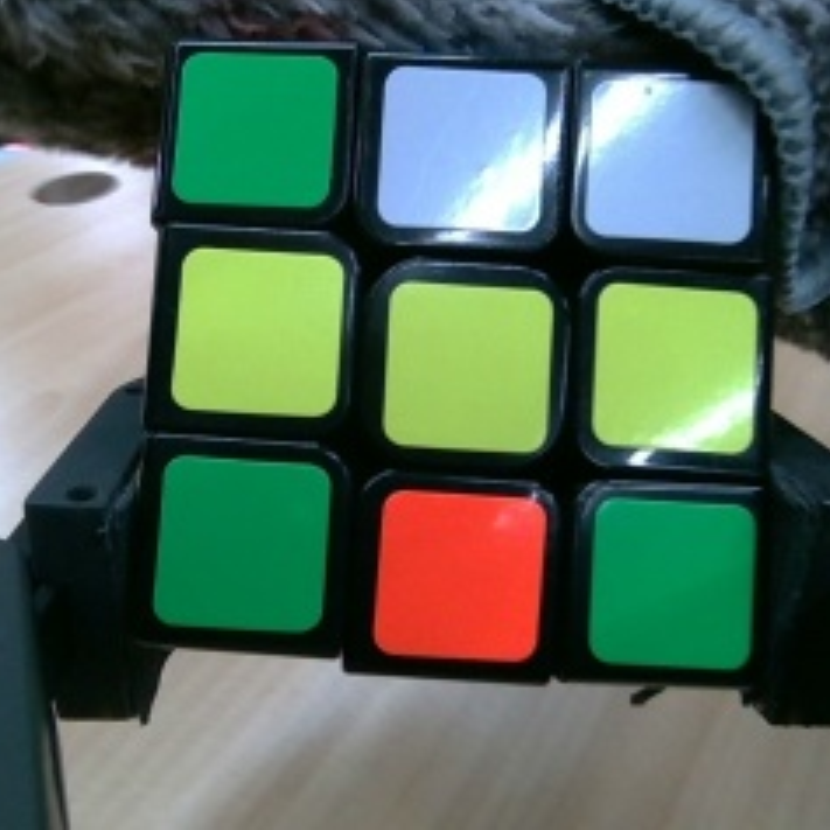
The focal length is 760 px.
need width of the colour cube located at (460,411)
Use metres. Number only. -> 0.062
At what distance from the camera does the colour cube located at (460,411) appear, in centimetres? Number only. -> 7.6
